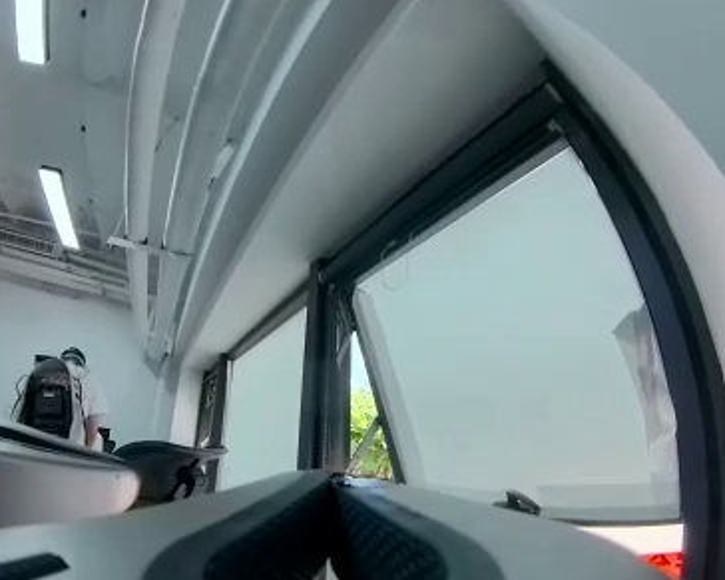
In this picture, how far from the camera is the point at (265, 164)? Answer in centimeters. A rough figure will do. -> Maybe 89 cm.
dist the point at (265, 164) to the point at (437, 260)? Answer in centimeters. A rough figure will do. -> Looks like 60 cm.
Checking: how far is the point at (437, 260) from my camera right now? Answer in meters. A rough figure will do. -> It's roughly 0.82 m from the lens.
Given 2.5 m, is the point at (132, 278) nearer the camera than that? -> Yes.
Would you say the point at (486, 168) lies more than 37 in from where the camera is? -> No.
